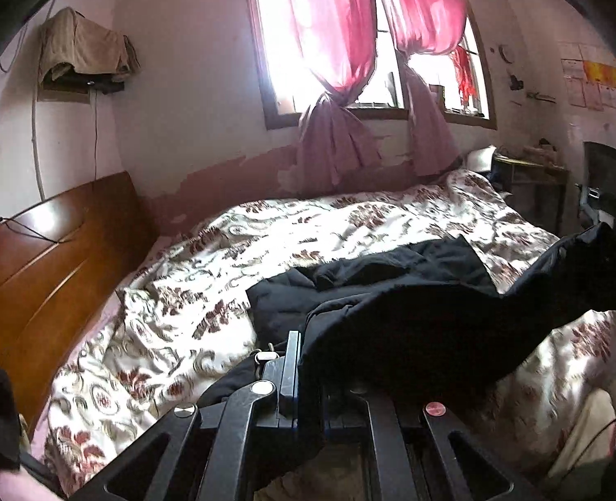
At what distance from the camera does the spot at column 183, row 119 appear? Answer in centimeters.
About 116.7 cm.
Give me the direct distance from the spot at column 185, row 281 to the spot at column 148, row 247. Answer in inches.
About 26.6 in.
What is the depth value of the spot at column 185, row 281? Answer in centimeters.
About 79.5 cm.
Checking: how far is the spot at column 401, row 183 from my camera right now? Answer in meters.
About 1.494 m.
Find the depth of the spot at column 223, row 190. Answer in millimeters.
About 1372 mm.
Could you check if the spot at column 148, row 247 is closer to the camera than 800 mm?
Nope.
